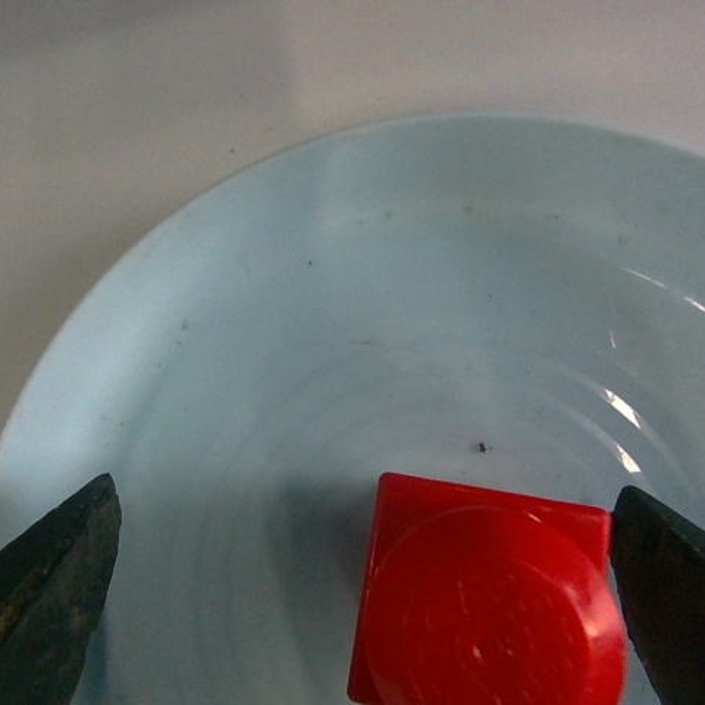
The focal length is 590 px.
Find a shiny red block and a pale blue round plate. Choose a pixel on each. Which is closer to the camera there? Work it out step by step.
Shiny red block: at (486, 608), depth ~ 7.2 cm
Pale blue round plate: at (403, 294), depth ~ 12.9 cm
Depths: 7.2 < 12.9
Closer: shiny red block
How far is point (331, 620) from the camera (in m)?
0.12
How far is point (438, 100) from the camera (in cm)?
14.1
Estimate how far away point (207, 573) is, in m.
0.12
